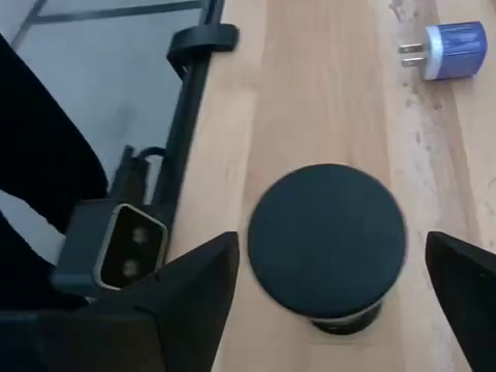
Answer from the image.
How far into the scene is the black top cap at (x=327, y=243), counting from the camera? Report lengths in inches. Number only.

3.6

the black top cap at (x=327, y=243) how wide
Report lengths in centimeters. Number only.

4.3

